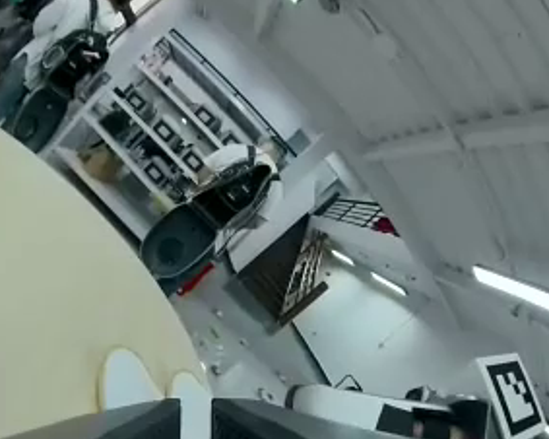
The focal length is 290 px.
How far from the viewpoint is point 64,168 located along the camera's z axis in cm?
284.7

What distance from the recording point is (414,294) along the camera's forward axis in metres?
5.797

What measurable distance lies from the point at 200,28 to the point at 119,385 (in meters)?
9.762

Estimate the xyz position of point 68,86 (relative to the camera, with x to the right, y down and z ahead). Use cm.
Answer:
(-122.6, -89.0, 148.6)

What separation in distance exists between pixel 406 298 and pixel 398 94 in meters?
4.375

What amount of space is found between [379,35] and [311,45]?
1.330m

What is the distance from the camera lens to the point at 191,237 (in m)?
1.665

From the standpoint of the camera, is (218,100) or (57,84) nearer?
(57,84)

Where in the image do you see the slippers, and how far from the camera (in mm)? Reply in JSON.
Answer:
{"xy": [132, 379], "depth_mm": 345}

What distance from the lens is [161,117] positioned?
9.752ft

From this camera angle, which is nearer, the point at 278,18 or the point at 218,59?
the point at 278,18

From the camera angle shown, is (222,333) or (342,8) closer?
(342,8)

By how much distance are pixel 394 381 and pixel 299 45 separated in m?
5.222

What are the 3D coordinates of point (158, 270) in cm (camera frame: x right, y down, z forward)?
(-65.7, 29.1, 156.2)

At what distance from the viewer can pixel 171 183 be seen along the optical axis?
10.323 ft

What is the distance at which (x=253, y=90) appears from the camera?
28.490ft

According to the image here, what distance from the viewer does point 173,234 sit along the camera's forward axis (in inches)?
64.30

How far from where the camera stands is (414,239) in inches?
167.84
